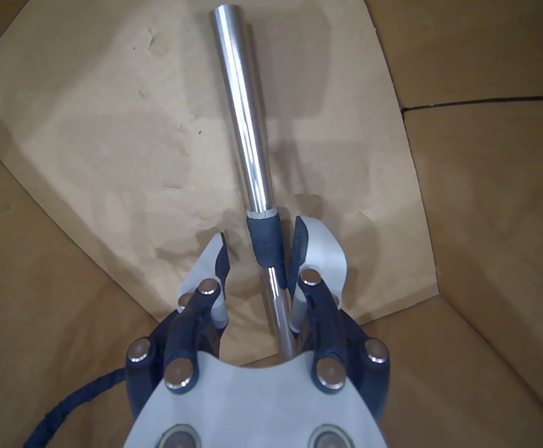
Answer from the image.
Operator: The point at (x=461, y=120) — depth?
Robot: 6.9 centimetres
Operator: depth of the point at (x=474, y=350)
Robot: 12.0 centimetres
Operator: Is the point at (x=211, y=226) nearer to the camera than the point at (x=299, y=288), or the other way round?
Robot: the point at (x=299, y=288)
Operator: I'd like the distance from the camera to the point at (x=454, y=438).
Robot: 9.4 centimetres
Operator: Depth estimate for the point at (x=446, y=312), please.
Robot: 14.6 centimetres
Operator: Depth estimate for the point at (x=155, y=174), please.
Robot: 11.8 centimetres
